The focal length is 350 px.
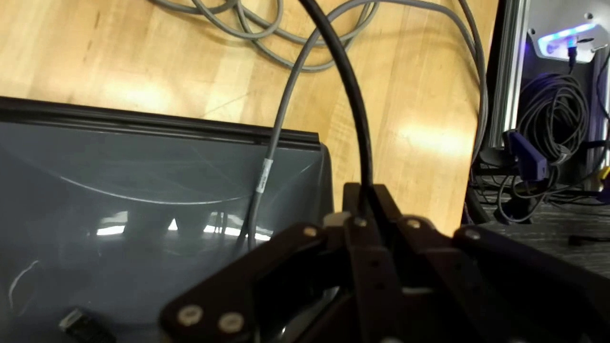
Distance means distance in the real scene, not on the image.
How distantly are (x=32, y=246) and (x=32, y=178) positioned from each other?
0.042 metres

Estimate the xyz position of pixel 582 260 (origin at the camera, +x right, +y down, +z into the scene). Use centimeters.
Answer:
(178.7, 57.6, 225.6)

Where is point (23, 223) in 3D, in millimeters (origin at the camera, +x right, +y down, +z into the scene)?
(-172, 32, 214)

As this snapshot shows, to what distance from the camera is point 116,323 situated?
23.1 cm

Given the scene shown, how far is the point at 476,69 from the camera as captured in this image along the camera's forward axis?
0.393 meters

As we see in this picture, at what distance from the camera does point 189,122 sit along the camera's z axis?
9.96 inches

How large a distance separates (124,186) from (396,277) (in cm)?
20.7

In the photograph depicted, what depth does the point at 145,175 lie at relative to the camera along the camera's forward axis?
242 millimetres

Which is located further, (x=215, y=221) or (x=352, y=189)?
(x=215, y=221)

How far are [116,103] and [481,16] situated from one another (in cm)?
39.3

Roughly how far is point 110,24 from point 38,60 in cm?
5.1

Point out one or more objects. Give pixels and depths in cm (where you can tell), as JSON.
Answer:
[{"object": "dustpan", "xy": [143, 181], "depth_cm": 24.2}, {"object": "matte gray cable", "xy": [285, 102]}, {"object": "black plug", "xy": [90, 328], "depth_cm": 22.3}]

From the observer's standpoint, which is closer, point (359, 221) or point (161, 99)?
point (359, 221)

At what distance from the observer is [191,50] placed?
26.3cm

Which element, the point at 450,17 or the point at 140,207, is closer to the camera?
the point at 140,207

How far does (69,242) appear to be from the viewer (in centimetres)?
22.4

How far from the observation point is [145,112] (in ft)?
0.796

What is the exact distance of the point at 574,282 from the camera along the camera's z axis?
0.314ft
